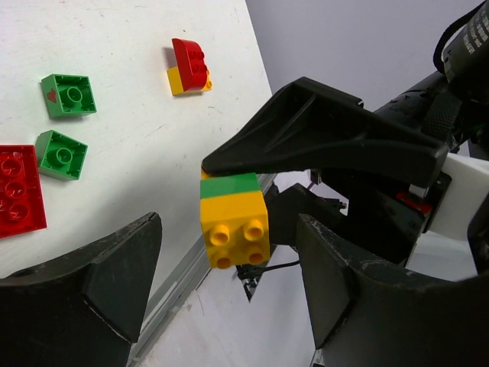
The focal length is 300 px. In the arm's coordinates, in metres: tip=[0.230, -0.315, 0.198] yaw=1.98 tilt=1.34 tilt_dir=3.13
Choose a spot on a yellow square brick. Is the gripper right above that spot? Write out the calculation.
Yellow square brick: at (233, 219)
Going straight down, the gripper lands at: (227, 220)
Offset right in the picture: about -0.006 m
Offset up in the picture: about -0.001 m
Picture right, in the arm's axes = (cos(yaw), sin(yaw)) = (cos(1.98), sin(1.98)) = (-0.398, 0.917)
Picture up, in the arm's axes = (-sin(yaw), cos(yaw)) = (-0.917, -0.398)
Move = offset right * picture right + offset up * picture up = -0.006 * (-0.398, 0.917) + (-0.001) * (-0.917, -0.398) = (0.003, -0.005) m
New position = tip + move = (0.230, -0.315) + (0.003, -0.005) = (0.233, -0.320) m
Distance to move = sqrt(0.003^2 + (-0.005)^2) = 0.006 m
Lined up (within 0.02 m)? 0.006 < 0.02, so yes
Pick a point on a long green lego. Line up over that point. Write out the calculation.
Long green lego: at (215, 186)
Going straight down, the gripper lands at: (227, 220)
Offset right in the picture: about 0.004 m
Offset up in the picture: about 0.019 m
Picture right, in the arm's axes = (cos(yaw), sin(yaw)) = (cos(1.98), sin(1.98)) = (-0.398, 0.917)
Picture up, in the arm's axes = (-sin(yaw), cos(yaw)) = (-0.917, -0.398)
Move = offset right * picture right + offset up * picture up = 0.004 * (-0.398, 0.917) + 0.019 * (-0.917, -0.398) = (-0.019, -0.004) m
New position = tip + move = (0.230, -0.315) + (-0.019, -0.004) = (0.211, -0.319) m
Distance to move = sqrt((-0.019)^2 + (-0.004)^2) = 0.019 m
Lined up before moving (within 0.02 m)? 0.019 < 0.02, so yes
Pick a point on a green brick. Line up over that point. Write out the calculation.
Green brick: at (59, 154)
Going straight down, the gripper lands at: (227, 220)
Offset right in the picture: about 0.003 m
Offset up in the picture: about 0.063 m
Picture right, in the arm's axes = (cos(yaw), sin(yaw)) = (cos(1.98), sin(1.98)) = (-0.398, 0.917)
Picture up, in the arm's axes = (-sin(yaw), cos(yaw)) = (-0.917, -0.398)
Move = offset right * picture right + offset up * picture up = 0.003 * (-0.398, 0.917) + 0.063 * (-0.917, -0.398) = (-0.059, -0.022) m
New position = tip + move = (0.230, -0.315) + (-0.059, -0.022) = (0.171, -0.337) m
Distance to move = sqrt((-0.059)^2 + (-0.022)^2) = 0.063 m
Lined up before moving (within 0.02 m)? 0.063 >= 0.02, so no
